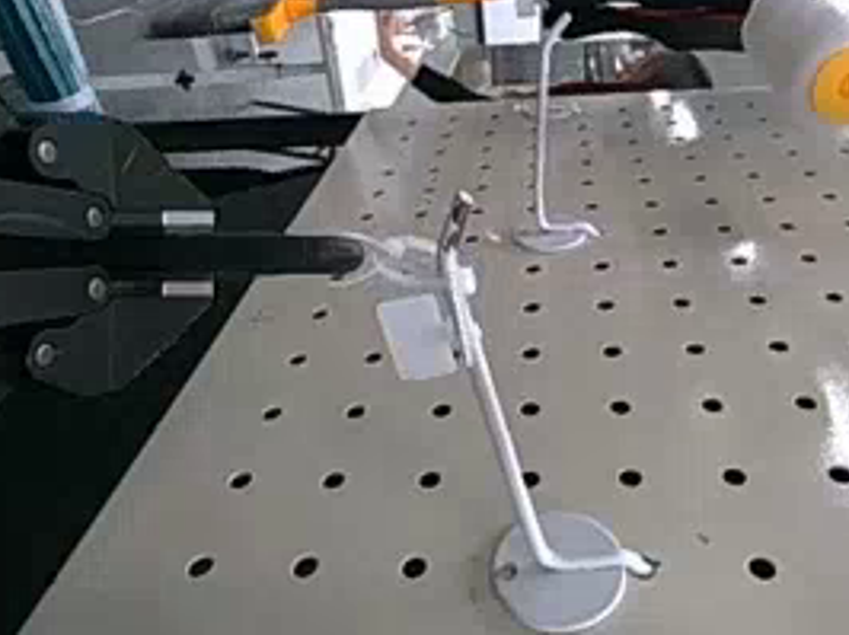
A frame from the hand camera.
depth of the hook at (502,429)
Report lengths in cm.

~15.5cm

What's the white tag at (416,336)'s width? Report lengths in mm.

~14mm

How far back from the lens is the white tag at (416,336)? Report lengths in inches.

~5.8in

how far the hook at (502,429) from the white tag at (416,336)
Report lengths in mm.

~29mm

